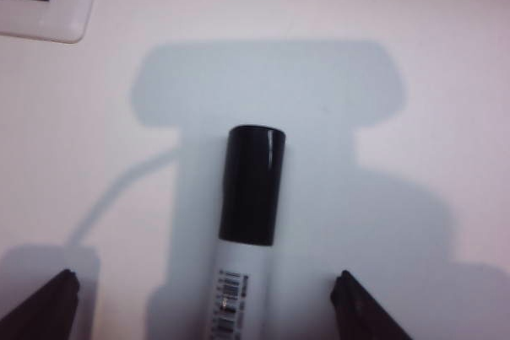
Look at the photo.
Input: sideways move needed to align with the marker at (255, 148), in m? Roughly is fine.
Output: 0.01 meters to the right, roughly.
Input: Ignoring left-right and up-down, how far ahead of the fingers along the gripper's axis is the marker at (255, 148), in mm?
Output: 24 millimeters in the pointing direction.
